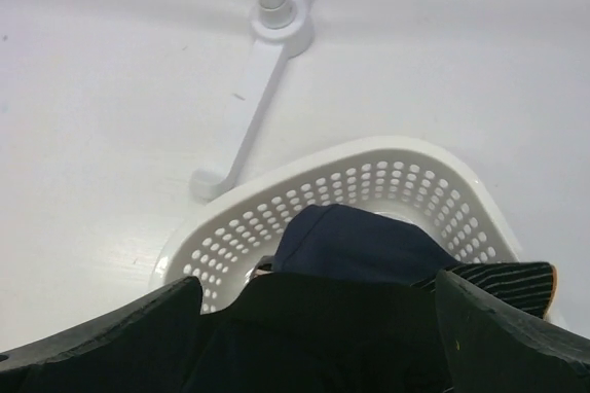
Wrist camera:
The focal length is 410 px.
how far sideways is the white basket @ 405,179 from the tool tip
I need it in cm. 6.2cm to the right, more or less.
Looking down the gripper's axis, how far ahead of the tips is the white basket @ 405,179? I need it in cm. Something like 14.6cm.
